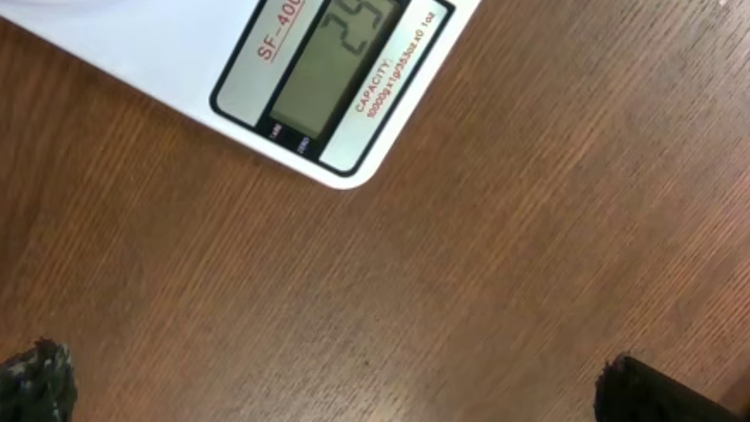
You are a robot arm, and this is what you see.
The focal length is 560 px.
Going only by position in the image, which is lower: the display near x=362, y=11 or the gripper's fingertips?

The gripper's fingertips.

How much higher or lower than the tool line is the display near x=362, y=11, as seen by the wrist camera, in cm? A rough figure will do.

Up by 4 cm.

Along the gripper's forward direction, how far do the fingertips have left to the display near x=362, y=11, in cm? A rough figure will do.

About 11 cm.

